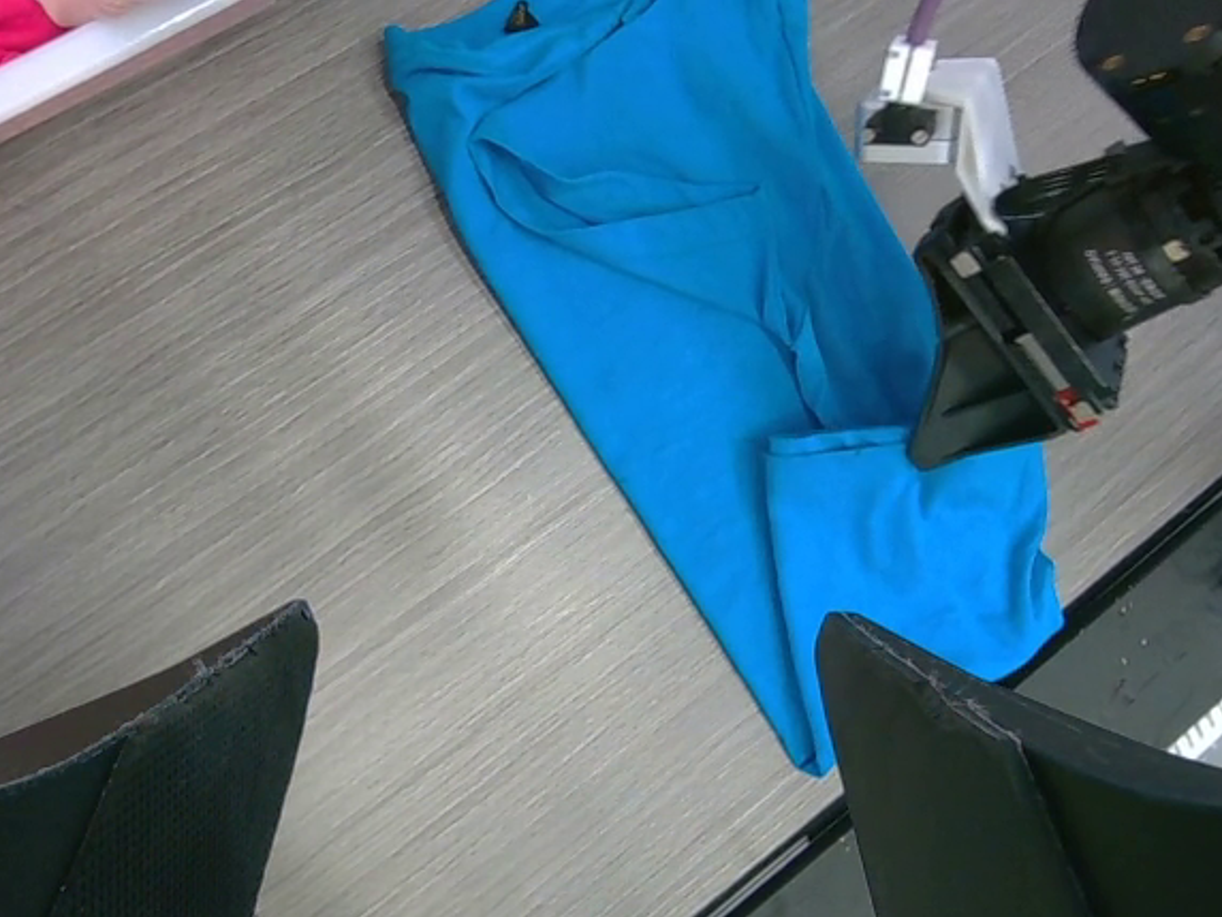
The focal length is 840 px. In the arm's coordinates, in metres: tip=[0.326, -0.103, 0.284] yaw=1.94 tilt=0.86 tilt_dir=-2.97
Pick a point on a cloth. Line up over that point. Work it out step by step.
Cloth: pixel (667, 216)
Going straight down, the gripper lands at: (449, 533)
Gap right in the picture ~ 0.103 m
Gap up in the picture ~ 0.154 m
Picture right, in the arm's axes = (cos(yaw), sin(yaw)) = (cos(1.94), sin(1.94)) = (-0.361, 0.933)
Picture up, in the arm's axes = (-sin(yaw), cos(yaw)) = (-0.933, -0.361)
Move = gap right * picture right + gap up * picture up = 0.103 * (-0.361, 0.933) + 0.154 * (-0.933, -0.361) = (-0.181, 0.041) m
Goal = tip + move = (0.326, -0.103) + (-0.181, 0.041) = (0.145, -0.062) m
Distance to move = sqrt((-0.181)**2 + 0.041**2) = 0.186 m
Lined up to begin with (within 0.02 m)? 0.186 >= 0.02, so no
